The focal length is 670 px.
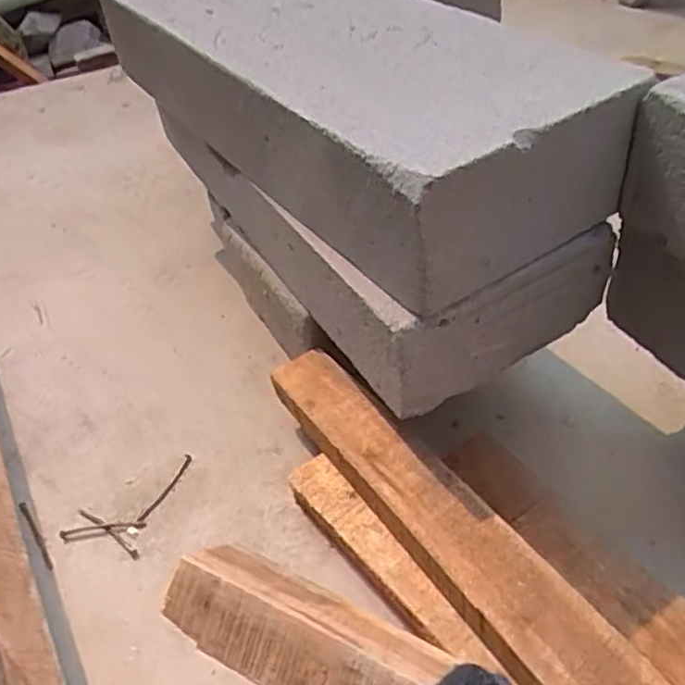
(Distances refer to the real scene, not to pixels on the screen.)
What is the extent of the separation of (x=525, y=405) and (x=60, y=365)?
52.5 centimetres

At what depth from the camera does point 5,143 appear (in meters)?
1.334

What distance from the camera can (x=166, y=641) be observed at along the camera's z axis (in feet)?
1.664

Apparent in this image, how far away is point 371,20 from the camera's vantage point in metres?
0.598

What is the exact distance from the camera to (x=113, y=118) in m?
1.330

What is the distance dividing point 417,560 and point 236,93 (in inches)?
15.57

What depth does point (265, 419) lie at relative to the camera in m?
0.665

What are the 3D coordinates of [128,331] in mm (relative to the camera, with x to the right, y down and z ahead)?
(-261, -13, 817)

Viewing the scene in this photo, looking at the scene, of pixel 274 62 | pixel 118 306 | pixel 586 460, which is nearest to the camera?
pixel 274 62

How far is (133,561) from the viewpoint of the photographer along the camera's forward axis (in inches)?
22.23

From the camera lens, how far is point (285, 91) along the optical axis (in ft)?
1.598

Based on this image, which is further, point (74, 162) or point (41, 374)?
point (74, 162)

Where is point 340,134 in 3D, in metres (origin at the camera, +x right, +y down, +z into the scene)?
(-0.001, -0.133, 0.426)

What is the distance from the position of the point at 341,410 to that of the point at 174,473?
0.599 ft

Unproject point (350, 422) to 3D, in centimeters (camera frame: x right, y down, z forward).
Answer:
(0.7, 6.7, 55.5)

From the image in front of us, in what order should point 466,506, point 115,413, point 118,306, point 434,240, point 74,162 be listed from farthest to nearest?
point 74,162
point 118,306
point 115,413
point 466,506
point 434,240

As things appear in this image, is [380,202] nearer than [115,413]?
Yes

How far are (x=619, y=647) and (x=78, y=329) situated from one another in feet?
2.272

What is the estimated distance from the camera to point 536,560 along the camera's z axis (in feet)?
1.431

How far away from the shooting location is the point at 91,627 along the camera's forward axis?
527 millimetres

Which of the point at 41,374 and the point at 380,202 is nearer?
the point at 380,202

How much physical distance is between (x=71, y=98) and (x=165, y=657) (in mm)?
1319

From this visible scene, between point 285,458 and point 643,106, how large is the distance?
0.412 meters
